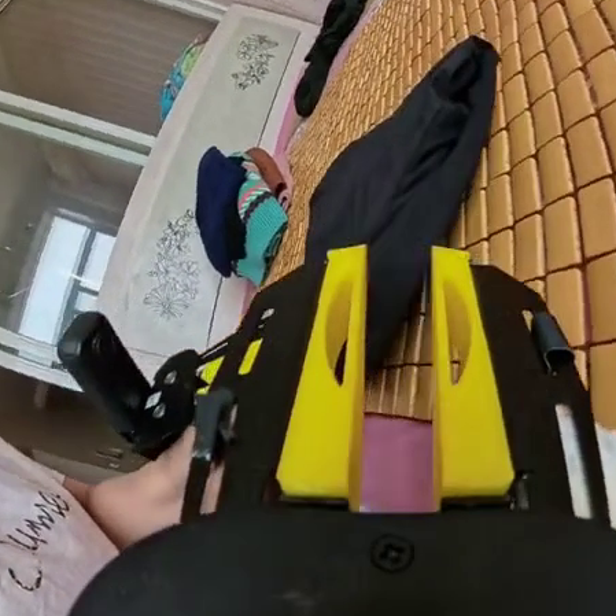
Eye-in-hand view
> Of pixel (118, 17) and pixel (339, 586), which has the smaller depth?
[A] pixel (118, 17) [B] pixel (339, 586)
B
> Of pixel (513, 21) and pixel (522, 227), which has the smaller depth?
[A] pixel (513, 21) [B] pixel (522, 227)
B
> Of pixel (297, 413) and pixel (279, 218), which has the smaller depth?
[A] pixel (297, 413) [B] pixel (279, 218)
A
